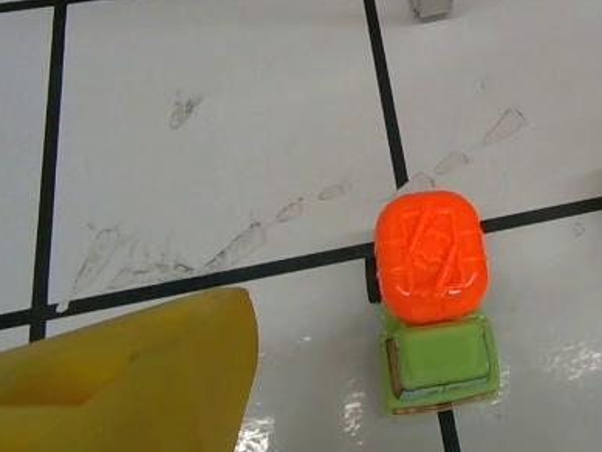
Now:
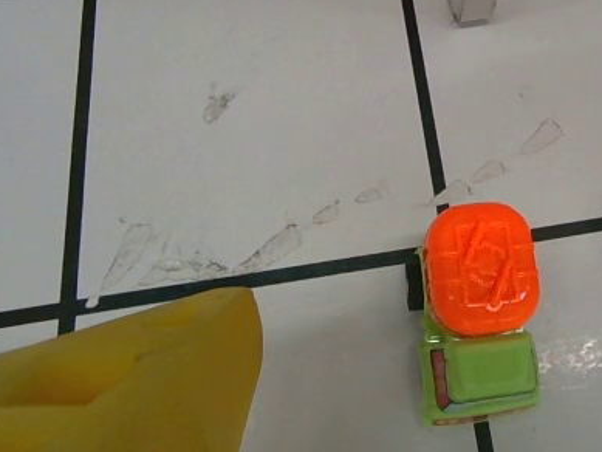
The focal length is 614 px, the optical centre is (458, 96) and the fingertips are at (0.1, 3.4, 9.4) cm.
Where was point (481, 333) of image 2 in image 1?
[428, 320]
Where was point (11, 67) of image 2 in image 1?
out of view
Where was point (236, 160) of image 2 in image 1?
[201, 163]
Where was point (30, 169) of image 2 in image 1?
[2, 181]
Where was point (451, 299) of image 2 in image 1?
[396, 287]
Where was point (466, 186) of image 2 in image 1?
[429, 178]
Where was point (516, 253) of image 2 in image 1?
[461, 238]
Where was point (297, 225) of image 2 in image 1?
[261, 223]
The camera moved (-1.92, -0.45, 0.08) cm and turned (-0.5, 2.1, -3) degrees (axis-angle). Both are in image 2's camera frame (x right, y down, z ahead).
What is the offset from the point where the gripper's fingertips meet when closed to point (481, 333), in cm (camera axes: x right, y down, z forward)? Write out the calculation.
In image 1: (428, 320)
Lens distortion: small
Corrected for the turn = (428, 320) rotated by (0.5, -2.1, 3) degrees = (394, 312)
Disparity in x = 394 - 481 = -87 px
Pixels from centre = 394 - 458 = -64 px
Depth = (focal length × move right - pixels from centre × move ahead) / disparity = (614 × (-1.92) - (-64) × 0.08) / (-87) = (-1178.88 - (-5.12)) / (-87) = -1173.76 / (-87) = 13.5 cm
Right of the camera = (x - centre x) × depth / focal length = (481 - 458) × 13.5 / 614 = 0.5 cm
Down from the camera = (y - centre y) × depth / focal length = (333 - 96) × 13.5 / 614 = 5.2 cm
From the fingertips = (right, down, depth) - fingertips = (0.5, 5.2, 13.5) - (0.1, 3.4, 9.4) = (0.4, 1.8, 4.1) cm
Is that point where the fingertips would close? no
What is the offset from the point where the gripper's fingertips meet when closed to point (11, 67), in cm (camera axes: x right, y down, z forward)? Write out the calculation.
In image 1: out of view, so can't triangulate
Depth by eye ≈ 17.9 cm
Right of the camera ≈ -13.2 cm
Down from the camera ≈ -0.9 cm
From the fingertips = (right, down, depth) - fingertips = (-13.2, -0.9, 17.9) - (0.1, 3.4, 9.4) = (-13.3, -4.3, 8.5) cm
Is that point where the fingertips would close? no
